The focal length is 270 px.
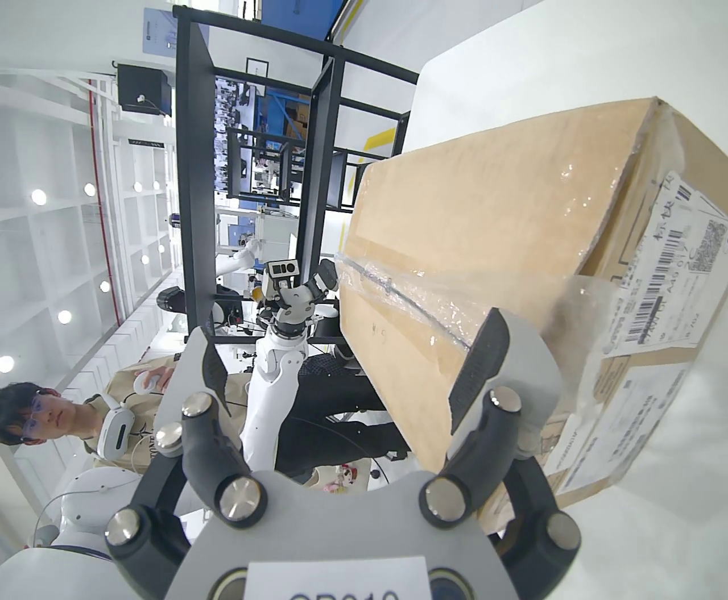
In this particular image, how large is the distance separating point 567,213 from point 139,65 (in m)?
4.46

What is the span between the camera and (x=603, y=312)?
0.11 m

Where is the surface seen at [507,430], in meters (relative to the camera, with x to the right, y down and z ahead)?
(0.037, 0.033, 0.067)

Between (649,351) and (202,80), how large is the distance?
911mm

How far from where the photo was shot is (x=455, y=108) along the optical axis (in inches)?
17.55

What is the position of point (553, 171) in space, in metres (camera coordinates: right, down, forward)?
(0.094, -0.059, 0.126)

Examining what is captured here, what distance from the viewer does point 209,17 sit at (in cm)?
48.7

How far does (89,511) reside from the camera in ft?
1.24

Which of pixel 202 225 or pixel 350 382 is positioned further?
pixel 350 382

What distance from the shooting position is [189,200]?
0.62 m

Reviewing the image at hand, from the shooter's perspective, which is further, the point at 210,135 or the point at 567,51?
the point at 210,135

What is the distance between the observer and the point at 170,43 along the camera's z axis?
108.75 inches

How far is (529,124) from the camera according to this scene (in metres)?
0.14

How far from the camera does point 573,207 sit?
0.12 m

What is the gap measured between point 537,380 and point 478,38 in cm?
54.7

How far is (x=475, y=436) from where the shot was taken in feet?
0.22

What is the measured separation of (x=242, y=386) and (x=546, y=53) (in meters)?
1.04

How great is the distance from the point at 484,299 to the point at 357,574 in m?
0.14

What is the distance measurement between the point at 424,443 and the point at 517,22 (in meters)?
0.51

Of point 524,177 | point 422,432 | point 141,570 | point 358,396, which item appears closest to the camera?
point 141,570

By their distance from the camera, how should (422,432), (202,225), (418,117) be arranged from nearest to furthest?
1. (422,432)
2. (418,117)
3. (202,225)

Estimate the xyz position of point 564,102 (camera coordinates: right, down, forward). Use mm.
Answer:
(220, -205, 269)

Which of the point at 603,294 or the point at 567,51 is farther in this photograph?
the point at 567,51
